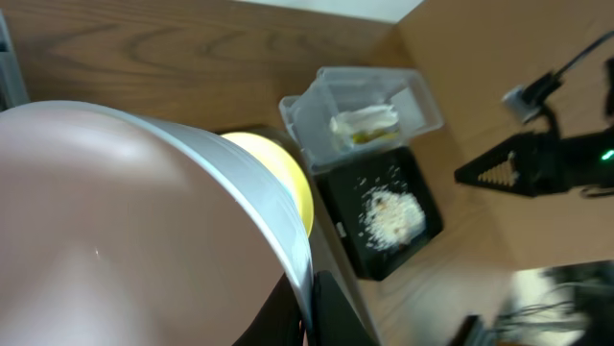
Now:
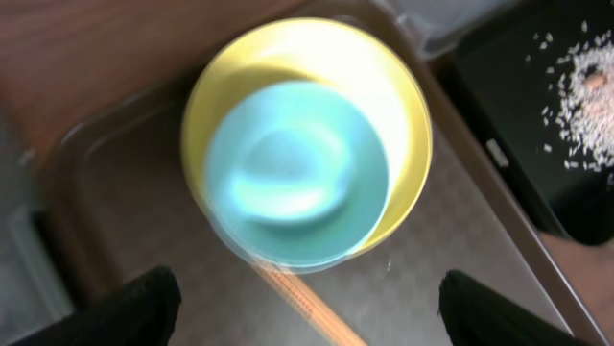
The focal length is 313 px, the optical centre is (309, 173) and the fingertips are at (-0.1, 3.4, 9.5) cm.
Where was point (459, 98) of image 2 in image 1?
[326, 198]
